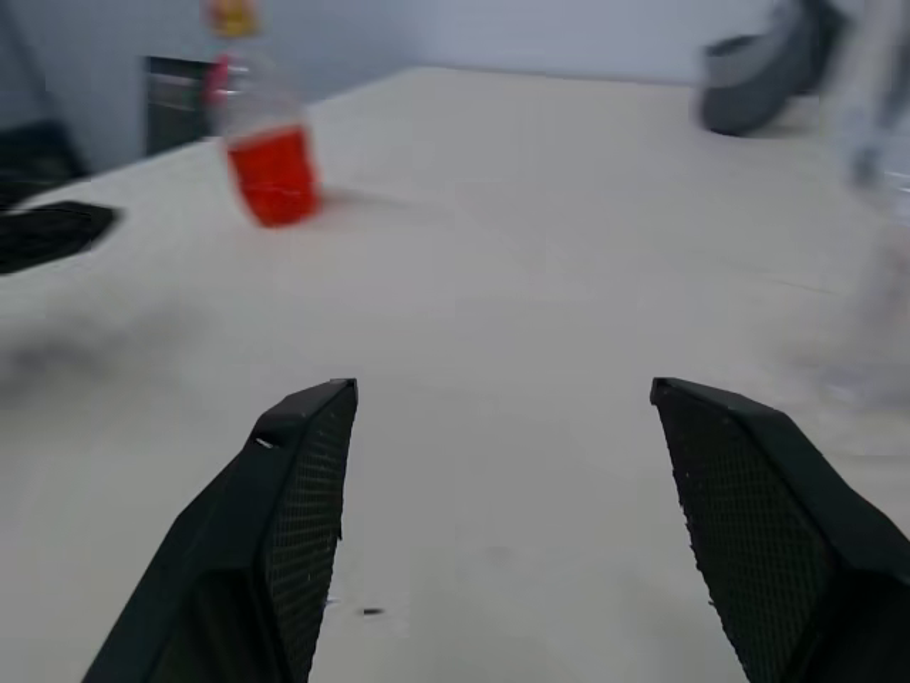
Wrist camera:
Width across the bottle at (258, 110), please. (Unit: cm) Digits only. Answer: 6.2
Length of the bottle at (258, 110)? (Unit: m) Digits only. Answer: 0.126
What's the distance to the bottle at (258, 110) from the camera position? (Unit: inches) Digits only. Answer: 15.9
